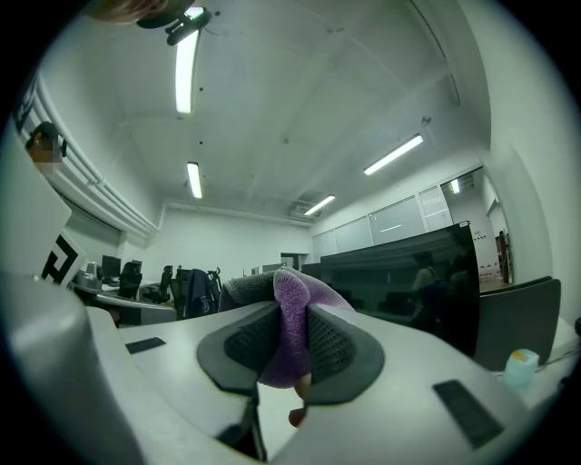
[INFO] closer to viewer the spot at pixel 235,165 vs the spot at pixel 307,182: the spot at pixel 235,165
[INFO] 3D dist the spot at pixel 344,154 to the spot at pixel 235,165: 8.8 feet
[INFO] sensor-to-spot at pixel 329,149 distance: 9.3 feet
